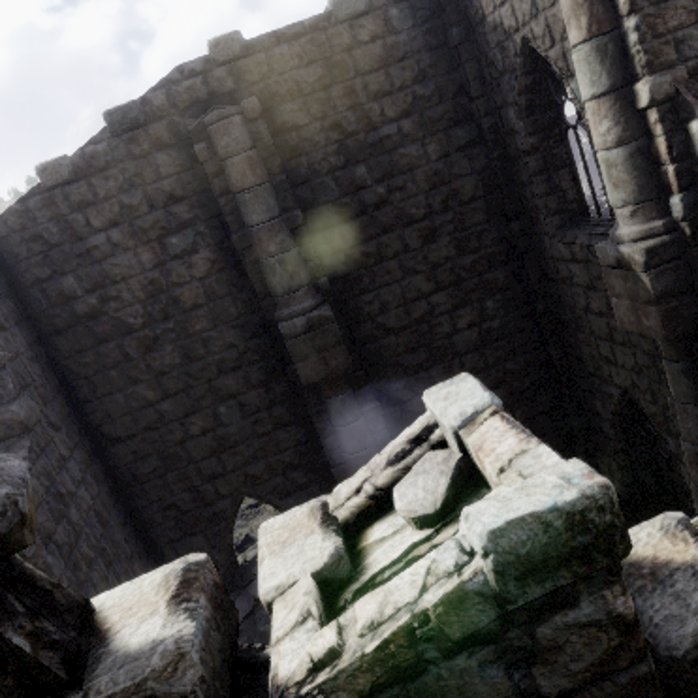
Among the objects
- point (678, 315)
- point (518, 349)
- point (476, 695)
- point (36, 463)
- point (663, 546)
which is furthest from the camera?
point (518, 349)

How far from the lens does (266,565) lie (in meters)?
2.88

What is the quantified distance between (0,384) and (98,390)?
2132 millimetres

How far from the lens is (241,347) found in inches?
457

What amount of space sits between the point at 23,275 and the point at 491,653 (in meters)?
10.9

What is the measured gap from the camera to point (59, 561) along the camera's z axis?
877cm

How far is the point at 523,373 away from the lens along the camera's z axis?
493 inches

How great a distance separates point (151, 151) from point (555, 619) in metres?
10.4

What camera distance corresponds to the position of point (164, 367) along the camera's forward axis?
11466mm

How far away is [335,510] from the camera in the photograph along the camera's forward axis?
3096 mm

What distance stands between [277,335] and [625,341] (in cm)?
604

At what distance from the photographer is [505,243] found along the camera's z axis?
11829mm

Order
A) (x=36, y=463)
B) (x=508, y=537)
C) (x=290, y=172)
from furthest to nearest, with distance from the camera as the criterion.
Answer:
(x=290, y=172)
(x=36, y=463)
(x=508, y=537)

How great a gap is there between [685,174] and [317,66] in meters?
6.60

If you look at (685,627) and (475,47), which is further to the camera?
(475,47)

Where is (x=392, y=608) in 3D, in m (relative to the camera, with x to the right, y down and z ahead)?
(0.15, 0.88, 2.08)

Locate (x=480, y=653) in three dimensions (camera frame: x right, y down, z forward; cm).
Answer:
(44, 103, 209)

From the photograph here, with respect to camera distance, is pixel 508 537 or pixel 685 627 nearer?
pixel 508 537

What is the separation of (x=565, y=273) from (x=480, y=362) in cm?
255

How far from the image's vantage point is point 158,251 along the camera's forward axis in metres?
10.9

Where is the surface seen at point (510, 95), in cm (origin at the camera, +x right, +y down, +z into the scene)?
(272, -429, 999)

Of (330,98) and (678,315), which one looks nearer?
(678,315)

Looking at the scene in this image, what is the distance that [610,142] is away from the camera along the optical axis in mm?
7028
